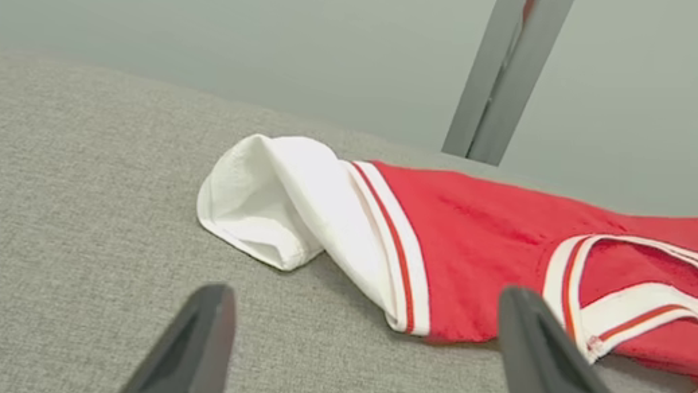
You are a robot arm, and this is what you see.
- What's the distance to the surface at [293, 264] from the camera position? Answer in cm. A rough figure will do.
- The surface at [293, 264] sits about 29 cm away.
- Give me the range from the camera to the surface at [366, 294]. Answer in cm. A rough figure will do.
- The camera is 27 cm from the surface at [366, 294].
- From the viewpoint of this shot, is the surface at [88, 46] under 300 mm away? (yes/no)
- No.
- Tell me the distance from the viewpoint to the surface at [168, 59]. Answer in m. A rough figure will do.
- 0.74 m, roughly.
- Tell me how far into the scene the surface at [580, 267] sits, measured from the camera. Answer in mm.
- 309 mm from the camera.
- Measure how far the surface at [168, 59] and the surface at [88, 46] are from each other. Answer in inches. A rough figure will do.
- Roughly 3 in in a straight line.
